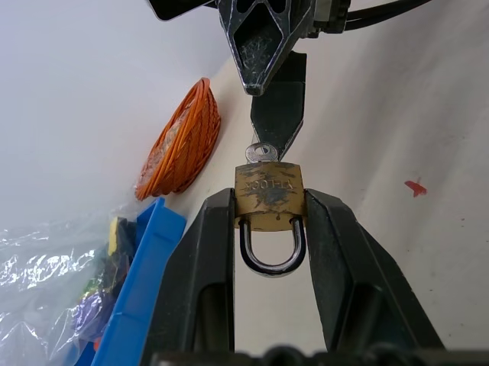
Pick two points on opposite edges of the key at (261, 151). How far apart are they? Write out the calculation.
Physical size ≈ 1.2 cm
Edges: (245, 153), (276, 151)
Size in pixels = sqrt((276 - 245)^2 + (153 - 151)^2) = 31 px
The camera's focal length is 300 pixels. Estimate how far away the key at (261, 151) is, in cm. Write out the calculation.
Distance = focal length * physical size / size in pixels = 300 * 1.2 / 31 = 11.6 cm
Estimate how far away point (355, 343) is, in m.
0.065
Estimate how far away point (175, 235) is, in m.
0.454
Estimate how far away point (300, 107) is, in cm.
14.2
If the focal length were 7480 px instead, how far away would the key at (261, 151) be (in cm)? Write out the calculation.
Distance = focal length * physical size / size in pixels = 7480 * 1.2 / 31 = 289.5 cm
